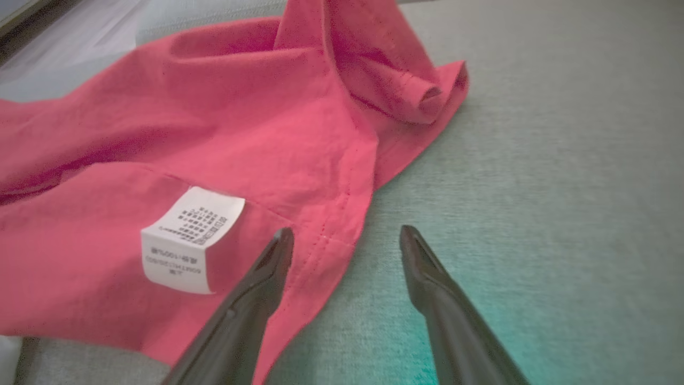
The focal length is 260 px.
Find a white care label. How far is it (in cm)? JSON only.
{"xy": [190, 238], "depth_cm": 10.0}
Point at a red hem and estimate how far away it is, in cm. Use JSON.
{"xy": [332, 244], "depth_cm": 11.4}
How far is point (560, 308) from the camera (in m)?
0.104
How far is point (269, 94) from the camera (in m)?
0.153
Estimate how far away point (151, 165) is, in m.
0.138
